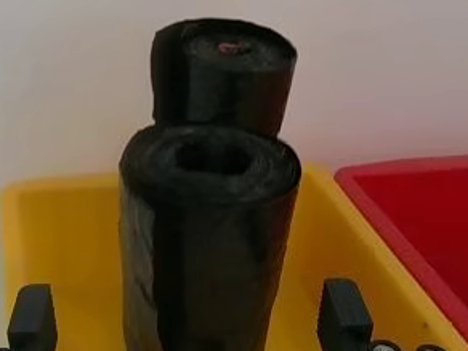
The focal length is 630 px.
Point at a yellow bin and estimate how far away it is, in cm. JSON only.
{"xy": [56, 220], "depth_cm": 36.0}
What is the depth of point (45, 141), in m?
0.403
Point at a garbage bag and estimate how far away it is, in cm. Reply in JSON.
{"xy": [205, 260], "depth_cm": 16.7}
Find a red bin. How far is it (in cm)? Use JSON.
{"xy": [459, 213], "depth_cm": 42.2}
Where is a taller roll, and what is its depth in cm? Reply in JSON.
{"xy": [221, 76], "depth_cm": 23.6}
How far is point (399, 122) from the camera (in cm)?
42.1
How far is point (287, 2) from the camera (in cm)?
36.2
